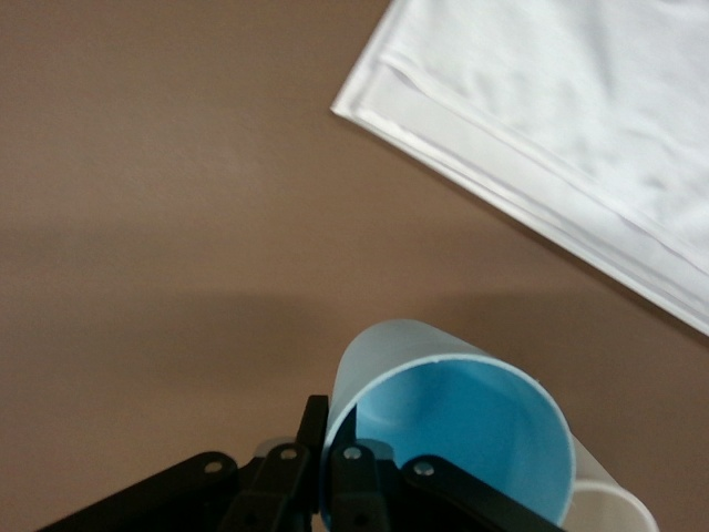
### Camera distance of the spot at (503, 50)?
0.285 meters

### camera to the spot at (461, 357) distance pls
0.133 meters

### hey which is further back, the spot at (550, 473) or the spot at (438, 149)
The spot at (438, 149)

